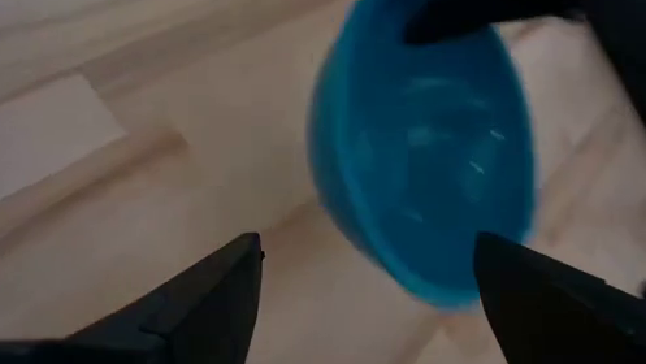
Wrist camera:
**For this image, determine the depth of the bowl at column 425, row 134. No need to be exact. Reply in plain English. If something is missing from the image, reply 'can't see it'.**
Roughly 227 millimeters.

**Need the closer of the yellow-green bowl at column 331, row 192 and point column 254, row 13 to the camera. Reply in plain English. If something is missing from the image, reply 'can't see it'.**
can't see it

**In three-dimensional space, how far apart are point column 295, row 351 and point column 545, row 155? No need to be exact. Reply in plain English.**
roughly 317 millimeters

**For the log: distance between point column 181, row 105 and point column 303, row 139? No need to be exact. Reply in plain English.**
About 81 millimeters apart.

